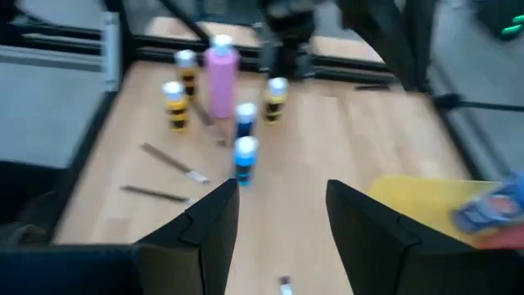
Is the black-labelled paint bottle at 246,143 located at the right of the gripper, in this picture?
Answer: No
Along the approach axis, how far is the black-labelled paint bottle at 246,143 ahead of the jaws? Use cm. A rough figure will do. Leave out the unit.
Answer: 26
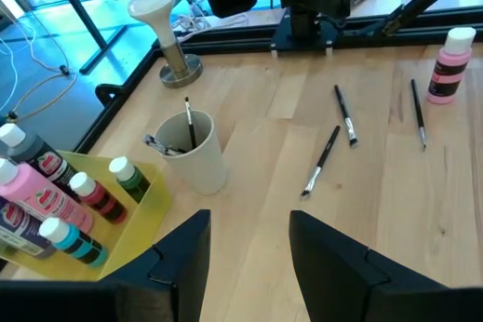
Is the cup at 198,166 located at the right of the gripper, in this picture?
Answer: No
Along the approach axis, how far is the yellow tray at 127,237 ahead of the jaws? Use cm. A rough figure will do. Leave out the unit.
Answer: 22
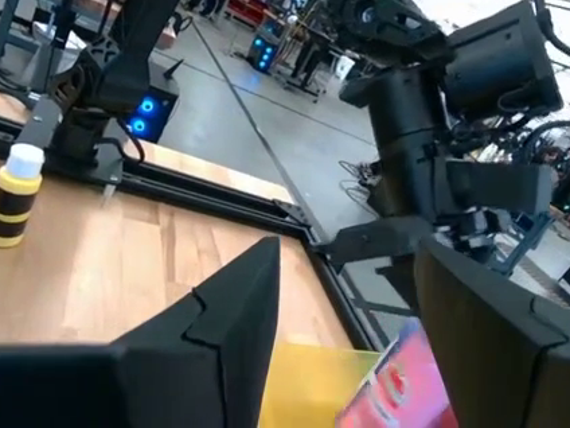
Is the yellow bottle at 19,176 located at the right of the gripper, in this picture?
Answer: No
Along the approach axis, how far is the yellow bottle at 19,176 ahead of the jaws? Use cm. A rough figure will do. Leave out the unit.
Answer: 27
